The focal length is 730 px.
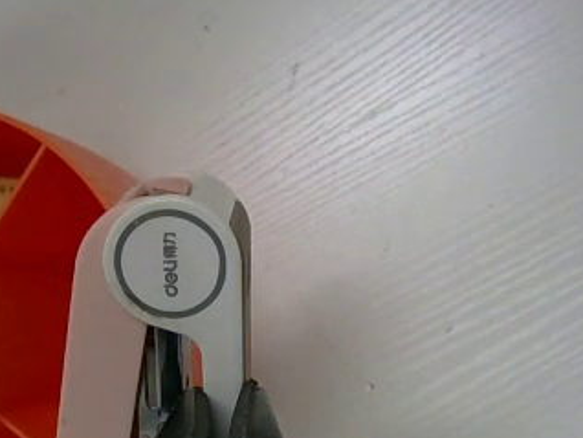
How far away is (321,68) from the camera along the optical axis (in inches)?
11.61

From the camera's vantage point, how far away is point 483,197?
0.28 meters

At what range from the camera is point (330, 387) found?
0.28 m

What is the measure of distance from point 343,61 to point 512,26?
0.210ft

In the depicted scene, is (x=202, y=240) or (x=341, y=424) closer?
(x=202, y=240)

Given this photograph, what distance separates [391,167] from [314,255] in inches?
1.78

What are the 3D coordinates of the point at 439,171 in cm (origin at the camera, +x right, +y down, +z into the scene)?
(5.6, -1.8, 28.6)

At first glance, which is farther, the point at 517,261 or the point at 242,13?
the point at 242,13

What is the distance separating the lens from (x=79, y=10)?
31.1 centimetres

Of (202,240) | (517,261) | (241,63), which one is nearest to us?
(202,240)

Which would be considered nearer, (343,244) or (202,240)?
(202,240)

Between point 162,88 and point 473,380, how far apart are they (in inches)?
6.72

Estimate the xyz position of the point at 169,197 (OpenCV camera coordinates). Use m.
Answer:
(-0.023, -0.004, 0.134)

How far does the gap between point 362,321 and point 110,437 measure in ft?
0.51

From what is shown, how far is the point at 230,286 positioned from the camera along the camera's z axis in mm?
136

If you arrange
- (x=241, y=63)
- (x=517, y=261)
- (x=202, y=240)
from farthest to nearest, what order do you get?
(x=241, y=63) > (x=517, y=261) > (x=202, y=240)

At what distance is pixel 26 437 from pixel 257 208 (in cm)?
13.1

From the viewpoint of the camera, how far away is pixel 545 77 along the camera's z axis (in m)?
0.28

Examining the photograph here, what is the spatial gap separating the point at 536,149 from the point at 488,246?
4.0 cm

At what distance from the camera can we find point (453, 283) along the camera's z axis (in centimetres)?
28.1

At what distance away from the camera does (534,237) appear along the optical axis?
0.915ft

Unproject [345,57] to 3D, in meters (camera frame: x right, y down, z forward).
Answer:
(0.021, -0.062, 0.294)

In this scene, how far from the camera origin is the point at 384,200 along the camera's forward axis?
0.29 meters
